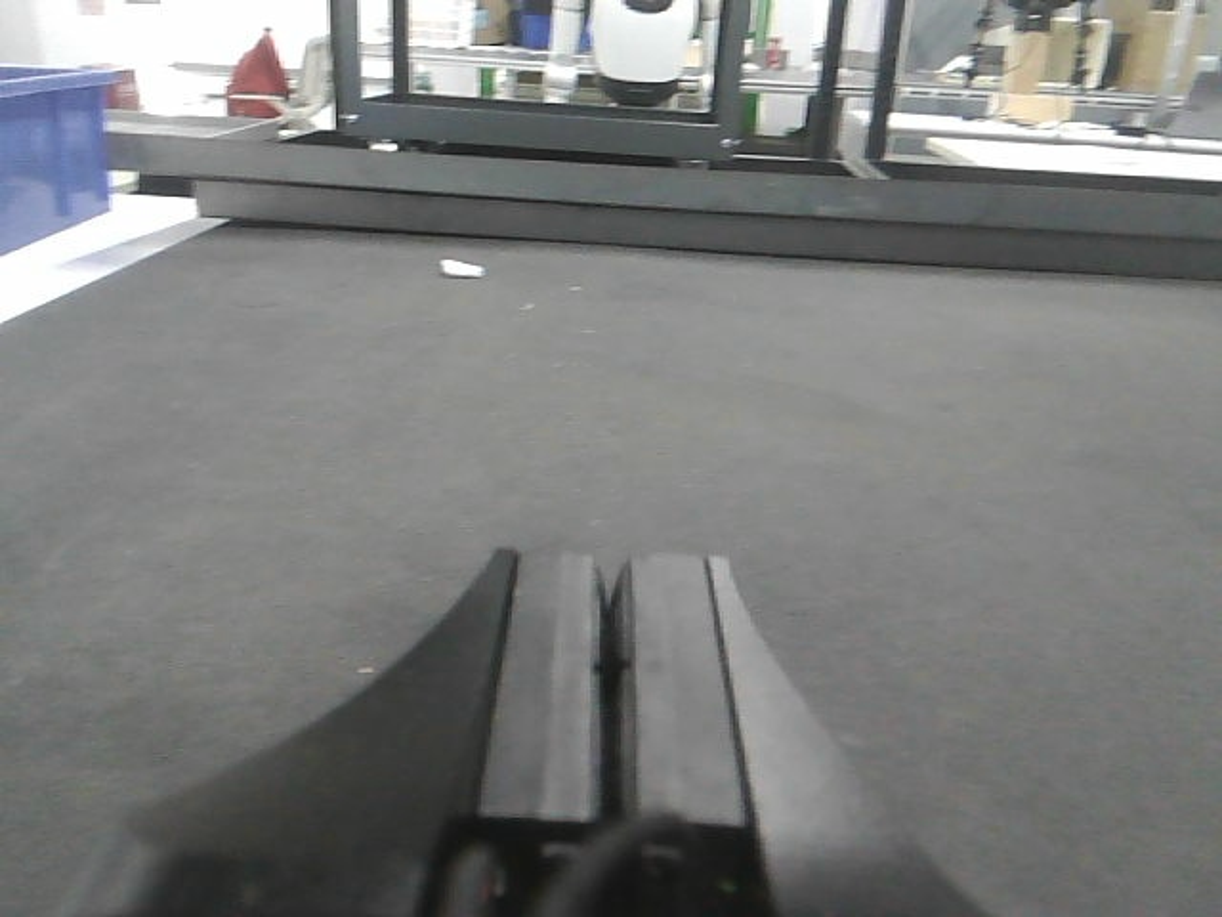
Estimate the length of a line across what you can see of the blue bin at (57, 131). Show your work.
Physical size ~ 15.5 cm
Opposite edges: (57, 69), (57, 232)
Apparent size = 232 - 69 = 163 px
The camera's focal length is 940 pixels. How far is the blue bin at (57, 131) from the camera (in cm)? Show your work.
Depth = focal length * physical size / apparent size = 940 * 15.5 / 163 = 89.4 cm
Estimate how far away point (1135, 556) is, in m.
0.436
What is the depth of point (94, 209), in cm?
101.5
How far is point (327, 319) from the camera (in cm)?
71.1
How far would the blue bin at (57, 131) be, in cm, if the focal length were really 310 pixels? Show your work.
Depth = focal length * physical size / apparent size = 310 * 15.5 / 163 = 29.5 cm
